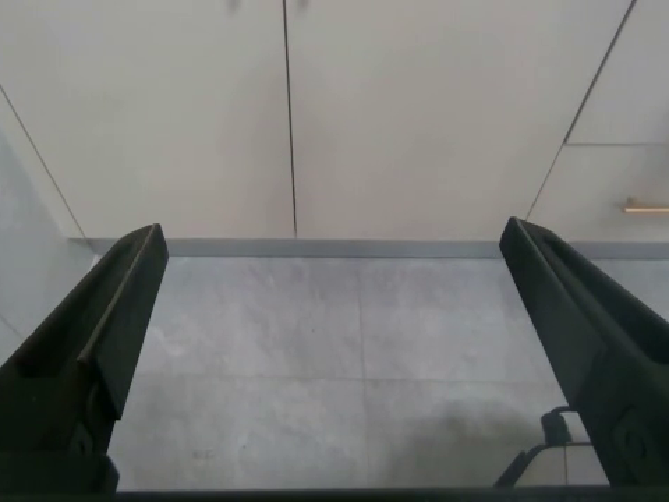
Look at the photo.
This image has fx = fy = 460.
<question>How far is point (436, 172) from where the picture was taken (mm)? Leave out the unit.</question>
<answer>761</answer>
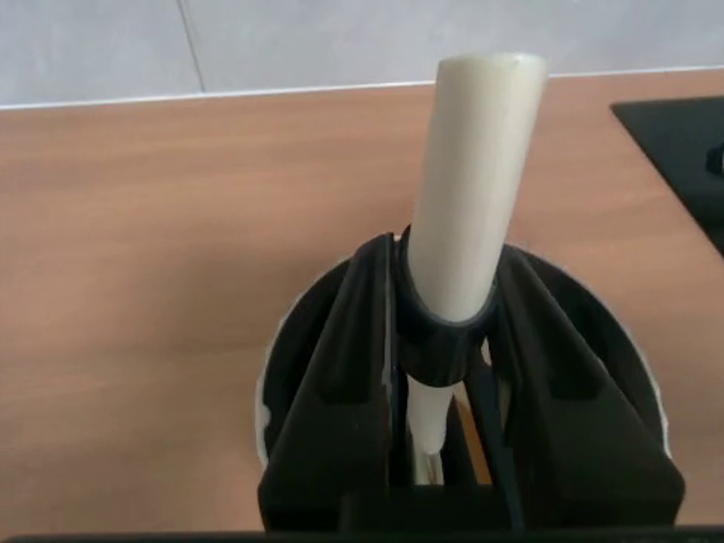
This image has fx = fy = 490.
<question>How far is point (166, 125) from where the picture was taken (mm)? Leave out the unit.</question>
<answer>574</answer>
